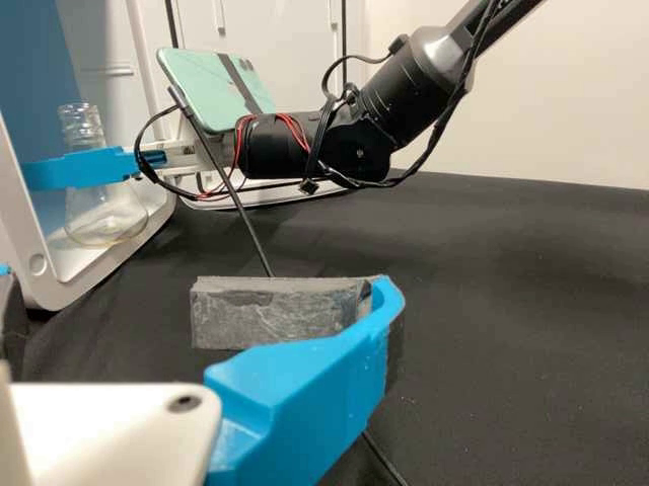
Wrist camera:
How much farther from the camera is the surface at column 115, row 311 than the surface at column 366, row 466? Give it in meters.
0.153 m
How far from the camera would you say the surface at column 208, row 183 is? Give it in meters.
0.613 m
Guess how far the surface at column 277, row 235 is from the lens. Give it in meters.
0.559 m
